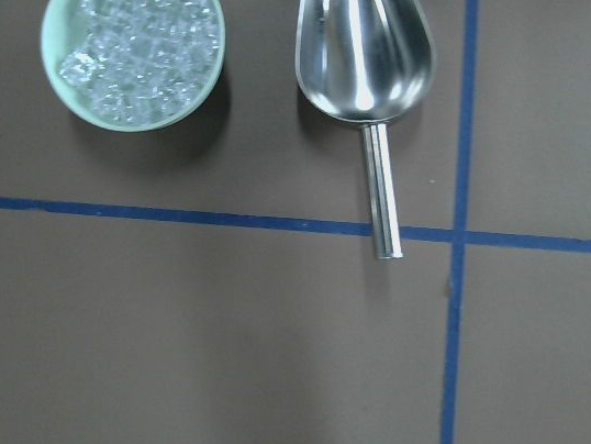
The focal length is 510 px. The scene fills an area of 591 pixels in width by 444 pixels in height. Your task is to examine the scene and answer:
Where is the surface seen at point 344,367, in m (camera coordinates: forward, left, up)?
(0.401, -0.038, -0.114)

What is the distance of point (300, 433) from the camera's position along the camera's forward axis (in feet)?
1.323

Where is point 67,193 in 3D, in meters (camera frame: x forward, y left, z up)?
(0.417, 0.190, 0.023)

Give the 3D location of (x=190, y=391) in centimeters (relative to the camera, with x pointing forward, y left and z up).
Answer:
(40.9, 8.4, -13.6)

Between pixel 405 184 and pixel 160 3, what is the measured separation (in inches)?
9.14

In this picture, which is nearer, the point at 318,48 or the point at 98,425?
the point at 318,48

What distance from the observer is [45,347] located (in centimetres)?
41.8

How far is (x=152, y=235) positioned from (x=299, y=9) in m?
0.218

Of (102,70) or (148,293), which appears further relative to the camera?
(148,293)

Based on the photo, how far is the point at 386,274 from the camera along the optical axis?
40.0 centimetres

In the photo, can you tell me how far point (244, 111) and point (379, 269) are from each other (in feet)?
0.544

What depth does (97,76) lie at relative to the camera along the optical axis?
38.0 cm

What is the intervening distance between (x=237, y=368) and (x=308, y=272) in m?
0.096

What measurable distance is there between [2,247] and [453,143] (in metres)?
0.379

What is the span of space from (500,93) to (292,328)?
0.243m

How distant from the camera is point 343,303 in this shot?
0.402m

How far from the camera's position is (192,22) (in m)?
0.373

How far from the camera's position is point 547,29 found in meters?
0.393

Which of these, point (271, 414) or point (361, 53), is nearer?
point (361, 53)

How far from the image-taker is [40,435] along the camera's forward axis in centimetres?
41.7

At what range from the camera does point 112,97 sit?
37.9 cm
